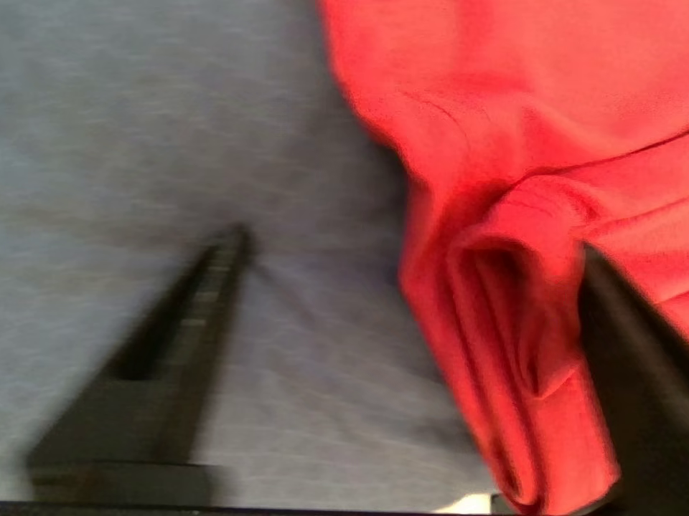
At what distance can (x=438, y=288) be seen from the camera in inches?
4.64

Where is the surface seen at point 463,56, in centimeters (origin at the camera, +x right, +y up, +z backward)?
(3.0, 5.1, -11.6)

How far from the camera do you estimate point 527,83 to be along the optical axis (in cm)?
12.0

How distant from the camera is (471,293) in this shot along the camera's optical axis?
0.376 ft

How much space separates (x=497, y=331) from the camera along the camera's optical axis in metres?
0.12

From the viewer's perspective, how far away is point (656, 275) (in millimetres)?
127

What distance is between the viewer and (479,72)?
0.12 meters

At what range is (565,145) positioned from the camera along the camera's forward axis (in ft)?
0.40

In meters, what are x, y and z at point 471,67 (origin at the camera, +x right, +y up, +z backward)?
(0.032, 0.048, -0.117)

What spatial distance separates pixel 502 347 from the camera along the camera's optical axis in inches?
4.59

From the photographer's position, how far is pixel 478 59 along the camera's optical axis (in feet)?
0.39
